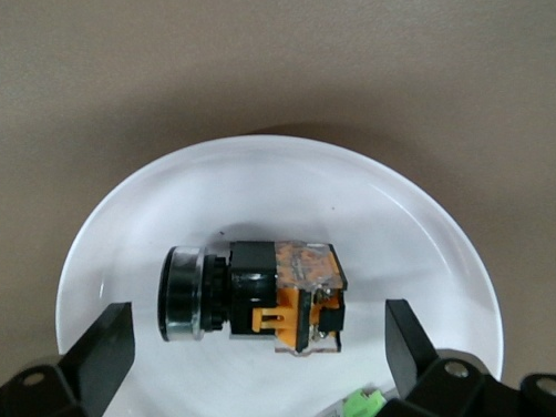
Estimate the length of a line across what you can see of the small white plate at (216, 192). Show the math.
True span ~ 16.9 cm
Edge pixels: (62, 276), (487, 276)
Apparent span = 487 - 62 = 425 px
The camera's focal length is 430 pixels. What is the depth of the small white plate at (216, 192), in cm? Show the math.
Depth = focal length * true span / apparent span = 430 * 16.9 / 425 = 17.1 cm
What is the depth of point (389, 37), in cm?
16.3
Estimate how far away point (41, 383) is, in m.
0.10
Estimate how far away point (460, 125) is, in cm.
16.8
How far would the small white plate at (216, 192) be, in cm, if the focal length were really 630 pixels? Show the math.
Depth = focal length * true span / apparent span = 630 * 16.9 / 425 = 25.1 cm
